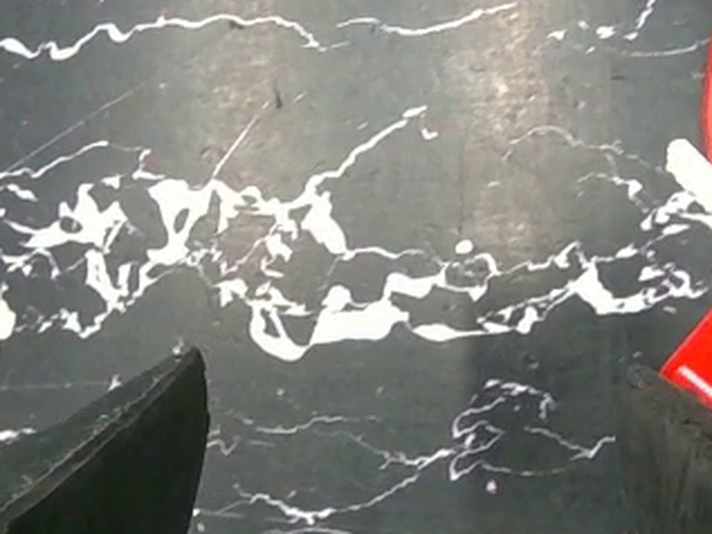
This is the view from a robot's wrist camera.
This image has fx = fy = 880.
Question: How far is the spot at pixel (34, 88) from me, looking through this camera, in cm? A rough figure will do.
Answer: 31 centimeters

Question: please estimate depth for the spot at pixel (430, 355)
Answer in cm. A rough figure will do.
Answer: 27 centimeters

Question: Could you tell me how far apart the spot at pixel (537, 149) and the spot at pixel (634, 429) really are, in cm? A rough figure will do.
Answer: 13 centimeters

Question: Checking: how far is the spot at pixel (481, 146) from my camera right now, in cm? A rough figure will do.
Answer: 26 centimeters

